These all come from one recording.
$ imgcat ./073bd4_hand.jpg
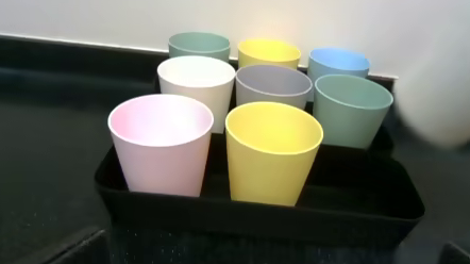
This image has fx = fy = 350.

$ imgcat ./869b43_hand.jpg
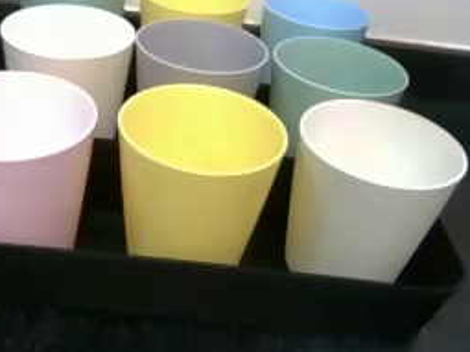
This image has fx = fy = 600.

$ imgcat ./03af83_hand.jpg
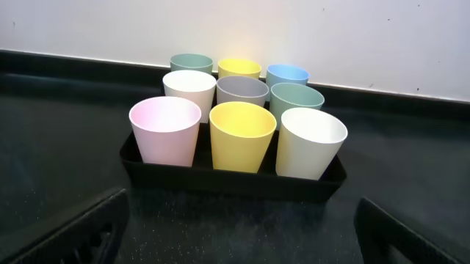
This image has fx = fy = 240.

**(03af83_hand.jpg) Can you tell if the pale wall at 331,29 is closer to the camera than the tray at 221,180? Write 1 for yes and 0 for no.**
0

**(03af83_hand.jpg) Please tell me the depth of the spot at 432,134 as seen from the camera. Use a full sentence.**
By my estimate, the spot at 432,134 is 47.3 cm from the camera.

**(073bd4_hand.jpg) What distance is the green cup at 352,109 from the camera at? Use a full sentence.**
Measured from the camera, the green cup at 352,109 is 32.2 cm away.

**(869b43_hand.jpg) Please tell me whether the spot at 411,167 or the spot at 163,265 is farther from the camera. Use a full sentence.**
Of the pair the spot at 411,167 and the spot at 163,265, the one farther out is the spot at 411,167.

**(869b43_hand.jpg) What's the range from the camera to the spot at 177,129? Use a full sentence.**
Along the camera's viewing axis, the spot at 177,129 is 29.8 cm out.

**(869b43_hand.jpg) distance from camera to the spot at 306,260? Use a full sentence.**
The spot at 306,260 has a depth from the camera of 29.7 cm.

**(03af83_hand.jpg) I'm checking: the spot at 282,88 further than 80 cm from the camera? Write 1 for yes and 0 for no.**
0

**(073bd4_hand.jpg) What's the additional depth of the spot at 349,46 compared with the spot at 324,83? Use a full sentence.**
The spot at 349,46 sits deeper in the scene than the spot at 324,83, by 9.6 cm.

